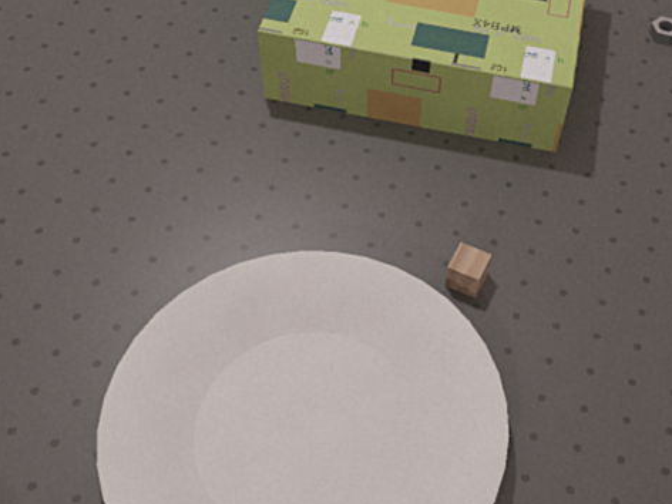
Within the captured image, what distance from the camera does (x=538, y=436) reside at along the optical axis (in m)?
0.514

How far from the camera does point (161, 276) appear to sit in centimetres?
58.0

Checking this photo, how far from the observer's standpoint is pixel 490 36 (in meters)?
0.608

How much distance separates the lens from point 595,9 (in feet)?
2.351

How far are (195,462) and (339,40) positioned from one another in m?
0.276

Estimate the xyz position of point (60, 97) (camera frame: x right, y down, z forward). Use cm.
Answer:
(-18.7, -10.6, 66.5)

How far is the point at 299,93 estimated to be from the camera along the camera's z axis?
65.0cm

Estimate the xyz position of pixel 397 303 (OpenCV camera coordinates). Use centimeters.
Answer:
(3.6, 3.0, 54.8)

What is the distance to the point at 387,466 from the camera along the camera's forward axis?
1.649 ft

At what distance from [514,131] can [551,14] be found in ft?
0.271

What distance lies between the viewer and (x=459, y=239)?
1.941ft

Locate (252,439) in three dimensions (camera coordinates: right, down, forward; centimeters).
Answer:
(-4.4, 10.0, 51.4)

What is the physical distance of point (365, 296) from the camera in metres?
0.553

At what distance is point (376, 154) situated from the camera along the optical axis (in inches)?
24.93
